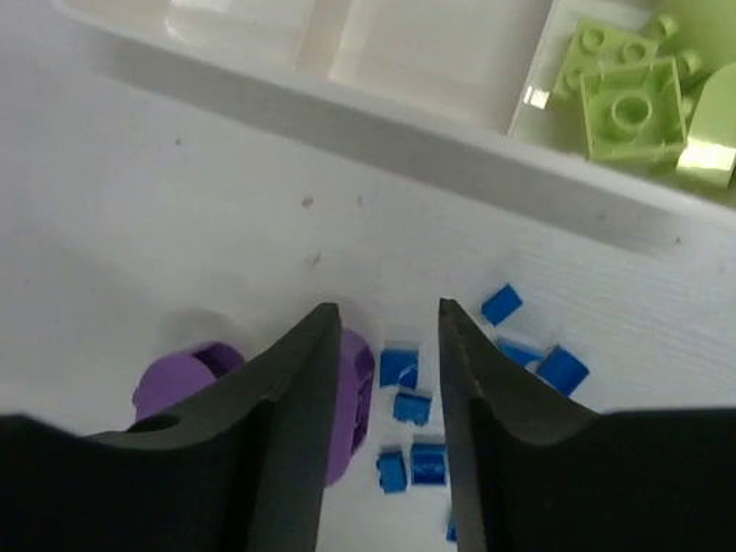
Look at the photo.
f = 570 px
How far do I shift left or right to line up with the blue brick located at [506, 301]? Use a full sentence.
The left-right offset of the blue brick located at [506, 301] with respect to the end effector is 4.7 centimeters right.
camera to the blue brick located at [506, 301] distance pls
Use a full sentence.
From the lens, the blue brick located at [506, 301] is about 23.8 centimeters away.
